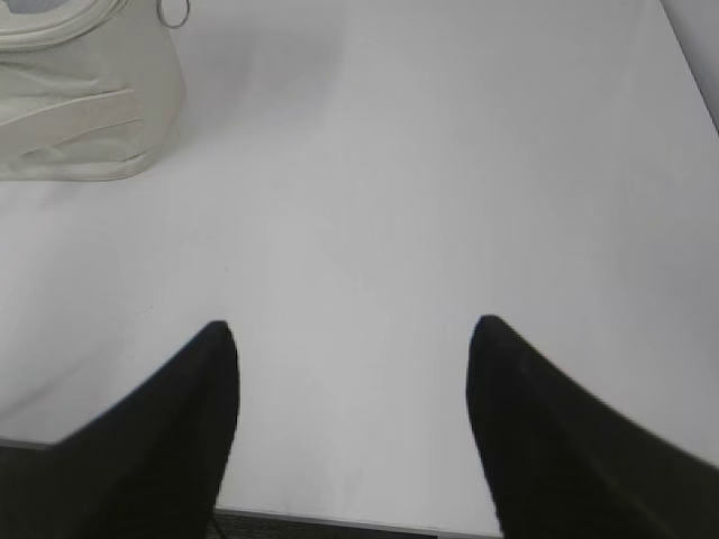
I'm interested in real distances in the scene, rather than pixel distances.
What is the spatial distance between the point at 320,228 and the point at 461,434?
0.193 metres

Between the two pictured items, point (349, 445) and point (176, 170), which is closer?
point (349, 445)

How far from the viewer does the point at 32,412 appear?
361mm

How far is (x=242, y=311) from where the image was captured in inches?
15.99

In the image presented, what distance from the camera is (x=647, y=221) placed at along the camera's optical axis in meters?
0.459

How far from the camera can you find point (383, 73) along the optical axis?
57.0cm

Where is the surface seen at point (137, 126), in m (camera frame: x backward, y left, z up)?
(-0.449, 0.181, 0.099)

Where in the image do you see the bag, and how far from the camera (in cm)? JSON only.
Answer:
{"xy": [84, 107], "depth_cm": 40.4}

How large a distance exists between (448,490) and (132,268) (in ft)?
0.915

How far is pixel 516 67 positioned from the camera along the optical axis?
1.895 feet

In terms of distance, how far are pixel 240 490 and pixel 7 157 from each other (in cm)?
30.5

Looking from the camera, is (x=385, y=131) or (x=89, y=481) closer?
(x=89, y=481)

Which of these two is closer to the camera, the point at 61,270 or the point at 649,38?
the point at 61,270

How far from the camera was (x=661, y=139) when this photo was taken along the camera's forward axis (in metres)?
0.515

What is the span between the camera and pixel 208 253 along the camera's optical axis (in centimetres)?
43.5

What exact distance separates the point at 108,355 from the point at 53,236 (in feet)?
0.406

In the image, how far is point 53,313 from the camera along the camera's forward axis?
0.402 m

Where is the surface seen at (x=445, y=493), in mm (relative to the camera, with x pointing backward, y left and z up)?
(-336, -51, -148)
